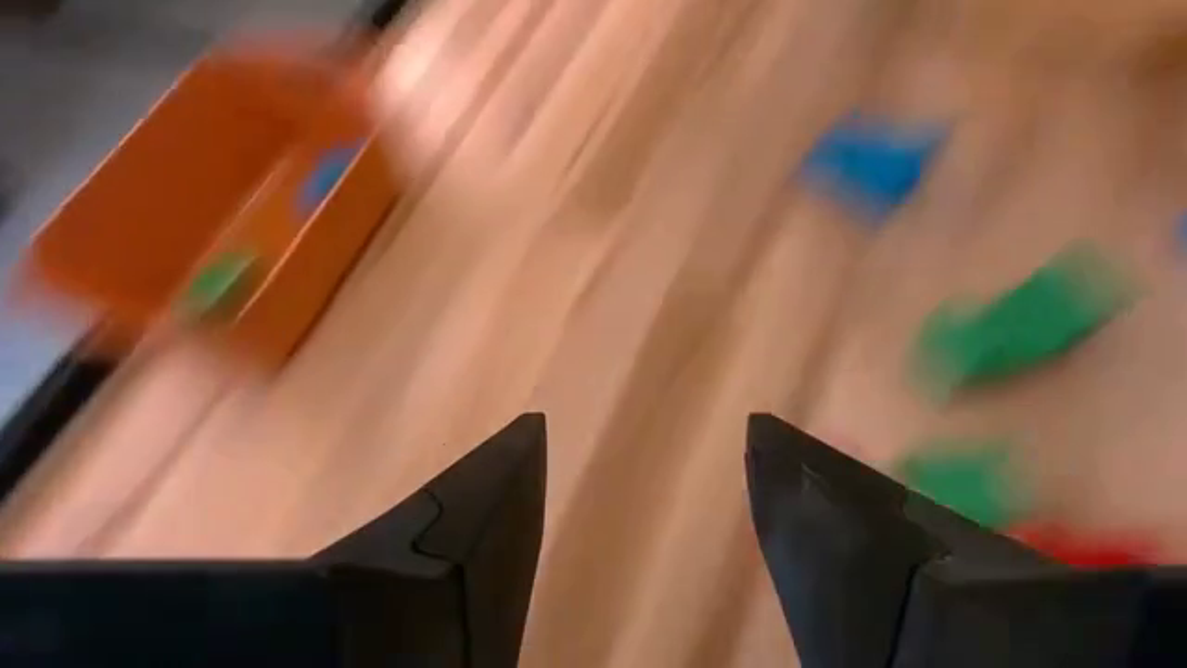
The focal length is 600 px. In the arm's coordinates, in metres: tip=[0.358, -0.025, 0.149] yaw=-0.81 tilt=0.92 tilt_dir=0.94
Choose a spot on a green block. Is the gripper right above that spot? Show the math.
Green block: at (957, 474)
Spot straight below the gripper: (715, 589)
Offset right in the picture ≈ 0.097 m
Offset up in the picture ≈ 0.036 m
Picture right, in the arm's axes = (cos(yaw), sin(yaw)) = (cos(-0.81), sin(-0.81)) = (0.689, -0.724)
Picture up, in the arm's axes = (-sin(yaw), cos(yaw)) = (0.724, 0.689)
Move = offset right * picture right + offset up * picture up = 0.097 * (0.689, -0.724) + 0.036 * (0.724, 0.689) = (0.093, -0.045) m
Goal = tip + move = (0.358, -0.025) + (0.093, -0.045) = (0.451, -0.070) m
Length of the move = sqrt(0.093^2 + (-0.045)^2) = 0.103 m
Lined up (within 0.02 m)? 0.103 >= 0.02, so no
